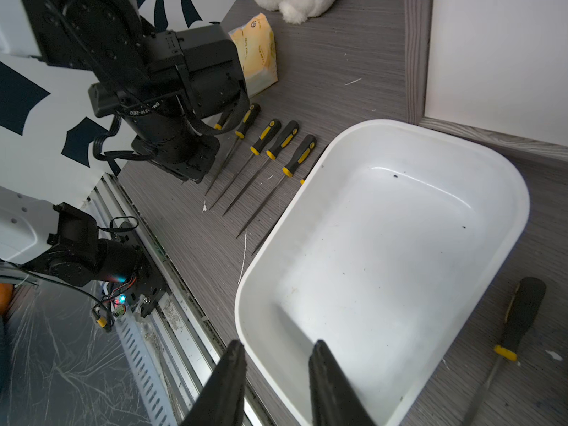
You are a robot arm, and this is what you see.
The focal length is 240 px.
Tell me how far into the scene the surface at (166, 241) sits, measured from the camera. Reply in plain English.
42.0 centimeters from the camera.
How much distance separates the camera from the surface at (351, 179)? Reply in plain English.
The surface at (351, 179) sits about 28.0 centimeters away.
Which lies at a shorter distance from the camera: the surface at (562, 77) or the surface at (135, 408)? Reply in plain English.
Closer: the surface at (562, 77)
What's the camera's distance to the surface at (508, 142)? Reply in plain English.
About 21.1 centimeters from the camera.
